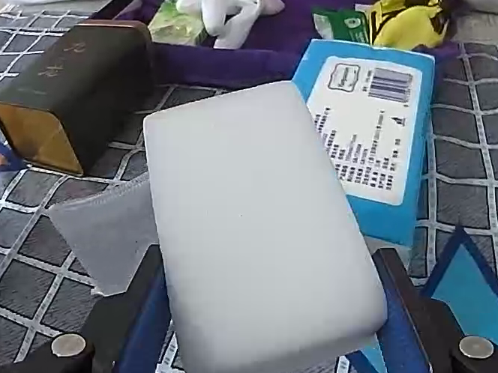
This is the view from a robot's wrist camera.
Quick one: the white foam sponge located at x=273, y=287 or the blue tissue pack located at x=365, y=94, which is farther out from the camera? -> the blue tissue pack
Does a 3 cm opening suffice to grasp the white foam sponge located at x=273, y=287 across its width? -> nope
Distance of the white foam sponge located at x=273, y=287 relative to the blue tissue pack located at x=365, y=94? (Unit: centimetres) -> 18.7 cm
